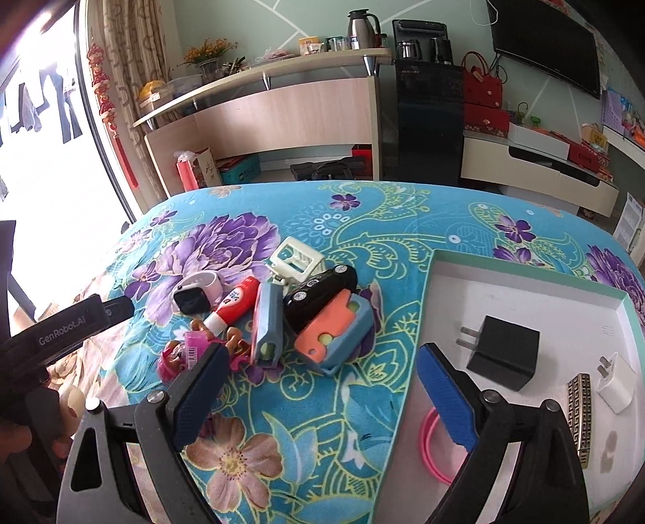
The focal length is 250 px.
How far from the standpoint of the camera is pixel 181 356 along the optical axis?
0.159 metres

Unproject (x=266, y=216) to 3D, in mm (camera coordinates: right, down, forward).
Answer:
(-81, -90, 349)

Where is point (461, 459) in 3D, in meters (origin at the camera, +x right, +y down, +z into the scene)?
(0.091, 0.119, 0.109)

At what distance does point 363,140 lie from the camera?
123.0 centimetres

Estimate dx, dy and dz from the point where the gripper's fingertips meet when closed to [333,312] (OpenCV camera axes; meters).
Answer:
(0.009, -0.008, 0.067)

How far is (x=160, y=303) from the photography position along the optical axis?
250 mm

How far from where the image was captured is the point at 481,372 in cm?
14.5

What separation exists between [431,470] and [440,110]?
1.249 metres

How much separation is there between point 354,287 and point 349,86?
50.46 inches

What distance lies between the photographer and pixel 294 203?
35.9cm

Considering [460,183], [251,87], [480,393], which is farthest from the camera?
[251,87]

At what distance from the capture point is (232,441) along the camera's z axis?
0.142 metres

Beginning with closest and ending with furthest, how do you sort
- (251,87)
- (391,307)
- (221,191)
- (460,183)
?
(391,307), (221,191), (460,183), (251,87)

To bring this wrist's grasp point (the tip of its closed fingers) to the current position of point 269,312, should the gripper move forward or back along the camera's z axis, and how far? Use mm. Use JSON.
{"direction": "forward", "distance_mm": 50}

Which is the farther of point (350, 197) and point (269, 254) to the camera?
point (350, 197)

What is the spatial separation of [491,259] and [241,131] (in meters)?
1.606

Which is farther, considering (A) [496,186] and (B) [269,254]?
(A) [496,186]

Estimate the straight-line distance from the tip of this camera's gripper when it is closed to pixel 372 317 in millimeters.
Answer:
79

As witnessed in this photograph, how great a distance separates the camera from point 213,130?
1.337m

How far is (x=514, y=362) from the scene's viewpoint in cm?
12.2

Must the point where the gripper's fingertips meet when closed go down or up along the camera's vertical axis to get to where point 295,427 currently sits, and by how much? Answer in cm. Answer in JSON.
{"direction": "down", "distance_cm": 6.7}

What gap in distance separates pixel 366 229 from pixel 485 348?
0.644 ft

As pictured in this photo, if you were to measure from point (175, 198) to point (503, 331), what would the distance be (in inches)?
24.72

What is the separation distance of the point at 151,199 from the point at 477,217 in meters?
1.670

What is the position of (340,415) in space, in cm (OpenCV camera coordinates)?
(1.4, 9.5, 15.2)

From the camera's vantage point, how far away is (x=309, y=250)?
0.774 feet

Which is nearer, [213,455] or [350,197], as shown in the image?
[213,455]
